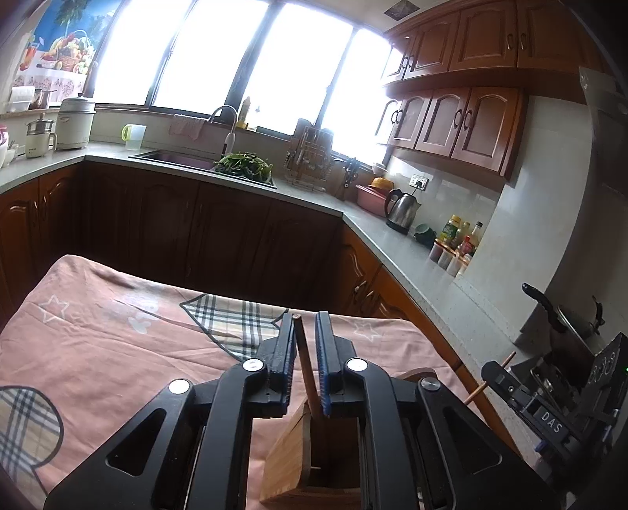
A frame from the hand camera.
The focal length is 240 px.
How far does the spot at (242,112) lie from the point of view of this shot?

roughly 136.8 centimetres

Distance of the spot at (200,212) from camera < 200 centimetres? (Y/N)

Y

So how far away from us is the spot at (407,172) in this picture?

roughly 160.9 centimetres

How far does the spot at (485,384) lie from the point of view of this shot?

roughly 14.6 centimetres

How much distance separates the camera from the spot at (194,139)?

roughly 135.4 centimetres

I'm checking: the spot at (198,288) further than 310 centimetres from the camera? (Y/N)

N

